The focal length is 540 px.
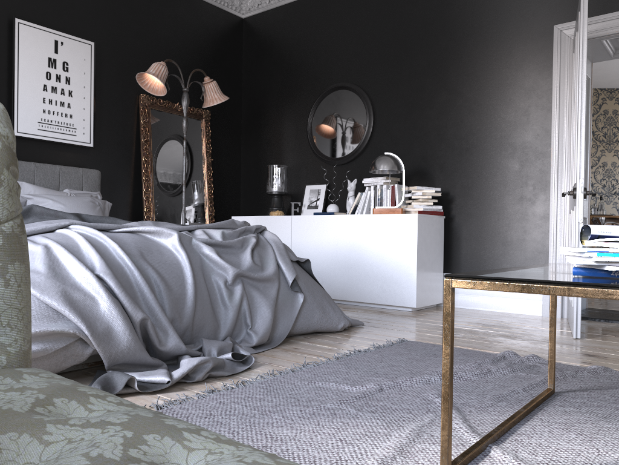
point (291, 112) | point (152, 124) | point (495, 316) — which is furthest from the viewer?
point (291, 112)

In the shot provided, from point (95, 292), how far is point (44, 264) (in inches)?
10.3

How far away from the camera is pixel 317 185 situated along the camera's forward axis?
626cm

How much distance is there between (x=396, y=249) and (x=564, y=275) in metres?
3.43

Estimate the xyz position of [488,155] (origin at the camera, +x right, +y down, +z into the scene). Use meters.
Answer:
(1.68, -0.82, 5.04)

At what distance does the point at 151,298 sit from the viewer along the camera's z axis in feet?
8.56

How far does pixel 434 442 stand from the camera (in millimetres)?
1724

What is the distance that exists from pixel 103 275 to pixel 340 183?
394 cm

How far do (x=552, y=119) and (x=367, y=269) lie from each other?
209 centimetres

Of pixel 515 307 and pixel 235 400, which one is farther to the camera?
pixel 515 307

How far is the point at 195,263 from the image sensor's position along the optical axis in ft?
10.1

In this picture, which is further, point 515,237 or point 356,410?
point 515,237

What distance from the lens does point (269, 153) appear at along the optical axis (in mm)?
6775

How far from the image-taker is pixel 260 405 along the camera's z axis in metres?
2.07

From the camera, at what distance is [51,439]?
0.56 m

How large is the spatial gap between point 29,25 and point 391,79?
3526mm

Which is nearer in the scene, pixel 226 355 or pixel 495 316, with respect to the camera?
pixel 226 355

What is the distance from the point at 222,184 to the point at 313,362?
4.48m

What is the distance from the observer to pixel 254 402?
2.11m

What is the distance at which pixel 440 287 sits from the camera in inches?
204

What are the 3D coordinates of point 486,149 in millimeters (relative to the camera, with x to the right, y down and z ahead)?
(1665, -878, 5047)

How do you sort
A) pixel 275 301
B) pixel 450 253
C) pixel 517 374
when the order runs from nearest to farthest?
pixel 517 374
pixel 275 301
pixel 450 253

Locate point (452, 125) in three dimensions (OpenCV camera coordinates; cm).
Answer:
(140, -116, 526)
